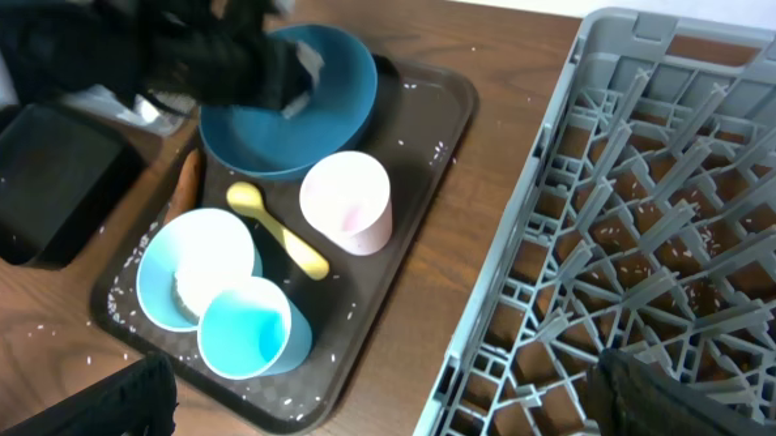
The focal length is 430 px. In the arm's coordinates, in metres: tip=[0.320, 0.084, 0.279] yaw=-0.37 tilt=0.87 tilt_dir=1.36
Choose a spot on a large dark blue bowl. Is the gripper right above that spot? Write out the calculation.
Large dark blue bowl: pixel (269, 145)
Where the gripper would land: (434, 413)
Gap right in the picture ≈ -0.180 m
Gap up in the picture ≈ 0.289 m
Picture right, in the arm's axes = (cos(yaw), sin(yaw)) = (cos(-0.37), sin(-0.37)) = (0.932, -0.362)
Picture up, in the arm's axes = (-sin(yaw), cos(yaw)) = (0.362, 0.932)
Move = gap right × picture right + gap up × picture up = -0.180 × (0.932, -0.362) + 0.289 × (0.362, 0.932) = (-0.063, 0.335) m
Goal = tip + move = (0.320, 0.084) + (-0.063, 0.335) = (0.257, 0.419) m
Distance to move = √((-0.063)² + 0.335²) = 0.341 m
Lined up (within 0.02 m)? 0.341 ≥ 0.02, so no
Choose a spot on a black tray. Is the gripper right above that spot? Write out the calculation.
Black tray: pixel (426, 99)
Where the gripper would land: (434, 413)
Gap right in the picture ≈ 0.003 m
Gap up in the picture ≈ 0.327 m
Picture right, in the arm's axes = (cos(yaw), sin(yaw)) = (cos(-0.37), sin(-0.37)) = (0.932, -0.362)
Picture up, in the arm's axes = (-sin(yaw), cos(yaw)) = (0.362, 0.932)
Move = gap right × picture right + gap up × picture up = 0.003 × (0.932, -0.362) + 0.327 × (0.362, 0.932) = (0.121, 0.304) m
Goal = tip + move = (0.320, 0.084) + (0.121, 0.304) = (0.441, 0.388) m
Distance to move = √(0.121² + 0.304²) = 0.327 m
Lined up (within 0.02 m)? 0.327 ≥ 0.02, so no
